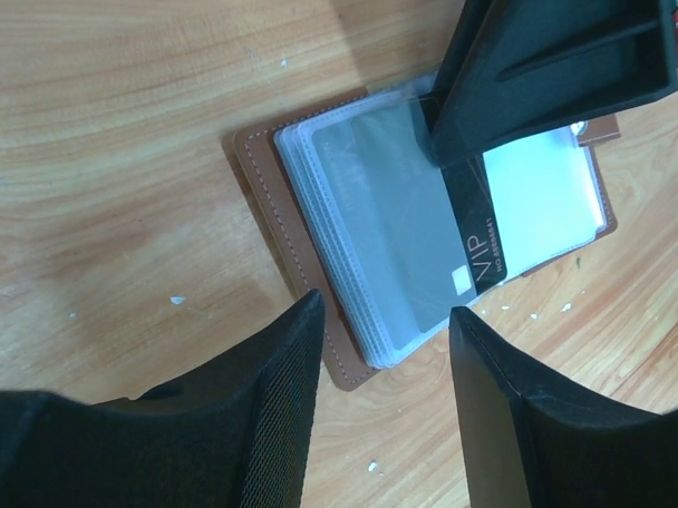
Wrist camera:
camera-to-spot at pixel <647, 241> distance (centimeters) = 27.9
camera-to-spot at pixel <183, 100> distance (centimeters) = 15.9
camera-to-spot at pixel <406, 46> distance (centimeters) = 19.6
